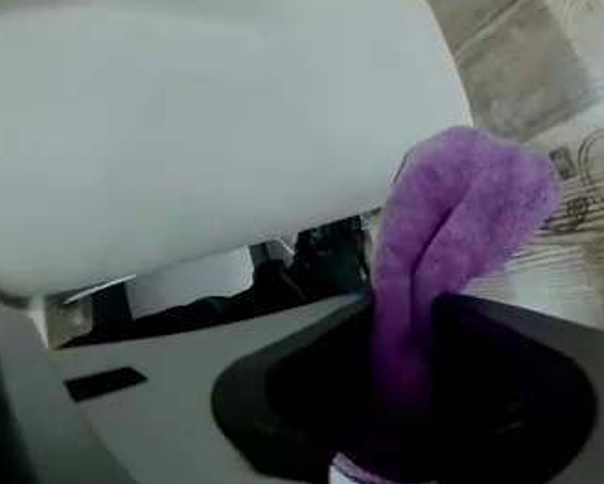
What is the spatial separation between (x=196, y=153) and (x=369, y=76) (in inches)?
4.98

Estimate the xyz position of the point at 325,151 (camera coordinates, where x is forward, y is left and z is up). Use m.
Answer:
(0.167, -0.012, 0.054)

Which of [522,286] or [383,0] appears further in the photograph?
[522,286]

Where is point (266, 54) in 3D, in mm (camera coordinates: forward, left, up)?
(153, 30, 111)

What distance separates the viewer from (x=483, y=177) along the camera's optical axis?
3.64 inches

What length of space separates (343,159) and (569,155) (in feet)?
0.544

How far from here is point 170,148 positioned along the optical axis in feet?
0.466

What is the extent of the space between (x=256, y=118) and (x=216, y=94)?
0.026 meters

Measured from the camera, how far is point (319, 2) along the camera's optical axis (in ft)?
0.533

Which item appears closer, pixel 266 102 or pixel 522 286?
pixel 266 102

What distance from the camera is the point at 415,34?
187 mm

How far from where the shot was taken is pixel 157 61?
13.6cm

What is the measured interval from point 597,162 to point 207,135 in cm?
24.8

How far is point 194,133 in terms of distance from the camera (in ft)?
0.475

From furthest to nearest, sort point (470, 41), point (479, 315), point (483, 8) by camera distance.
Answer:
1. point (470, 41)
2. point (483, 8)
3. point (479, 315)

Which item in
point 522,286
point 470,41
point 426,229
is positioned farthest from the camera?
point 522,286

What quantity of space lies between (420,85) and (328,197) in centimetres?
12.3

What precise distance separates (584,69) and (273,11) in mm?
223

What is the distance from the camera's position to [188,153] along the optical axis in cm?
14.5

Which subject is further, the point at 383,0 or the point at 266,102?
the point at 383,0

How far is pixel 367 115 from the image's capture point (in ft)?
0.569

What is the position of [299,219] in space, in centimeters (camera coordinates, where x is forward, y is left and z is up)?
(17.8, 0.2, 1.3)

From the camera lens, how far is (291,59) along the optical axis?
0.516ft
